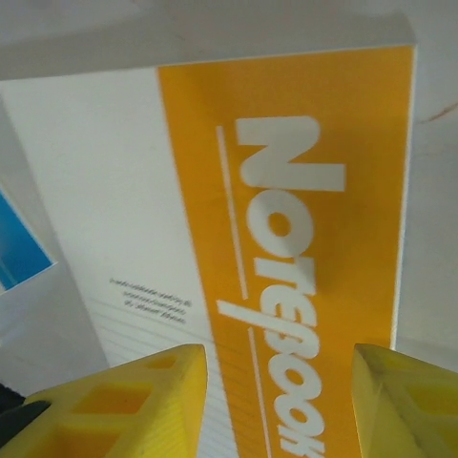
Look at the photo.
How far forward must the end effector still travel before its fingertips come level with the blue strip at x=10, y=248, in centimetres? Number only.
8.9

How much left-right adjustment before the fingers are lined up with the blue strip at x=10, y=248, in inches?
left 5.2

